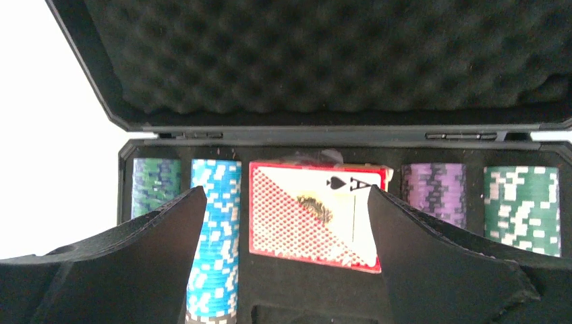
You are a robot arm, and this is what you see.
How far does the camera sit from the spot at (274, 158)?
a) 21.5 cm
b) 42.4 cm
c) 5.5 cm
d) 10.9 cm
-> a)
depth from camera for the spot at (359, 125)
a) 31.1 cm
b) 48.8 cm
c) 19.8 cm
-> c)
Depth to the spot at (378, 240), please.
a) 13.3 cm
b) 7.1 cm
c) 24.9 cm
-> a)
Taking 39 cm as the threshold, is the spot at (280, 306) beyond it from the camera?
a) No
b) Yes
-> a)
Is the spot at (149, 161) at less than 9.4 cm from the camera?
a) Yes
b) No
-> b)
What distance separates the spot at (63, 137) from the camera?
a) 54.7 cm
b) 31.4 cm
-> b)
